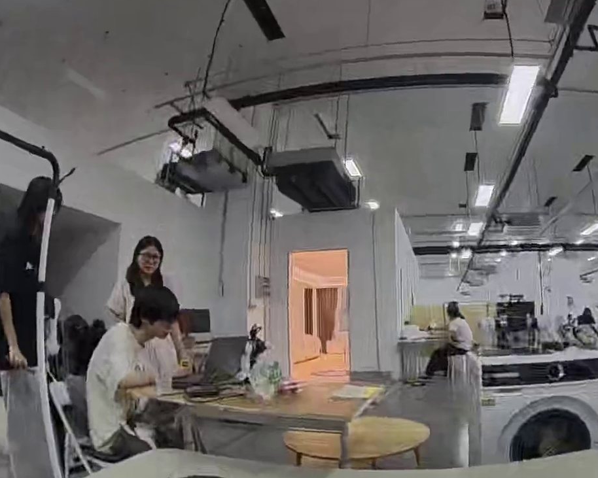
Compare the point at (197, 136) with the point at (220, 352): which one is closer to the camera?
The point at (220, 352).
which one closer to camera, the point at (115, 237) or the point at (354, 240)?
The nearer one is the point at (115, 237).
I'm wondering how far the point at (154, 280) is from the point at (354, 240). Use m.
roughly 4.51 m
How far does the camera sit from the point at (415, 386)? Use m.
The camera is 5.12 m from the point at (415, 386).
What's the distance to the point at (198, 141) from the camera position? Use m.
It's 5.74 m away.
Estimate how far from the lens the point at (154, 280) is. Use m.
Looks like 2.44 m.
Estimate the distance that separates the point at (198, 141) and the point at (115, 237). Use m.
roughly 1.90 m
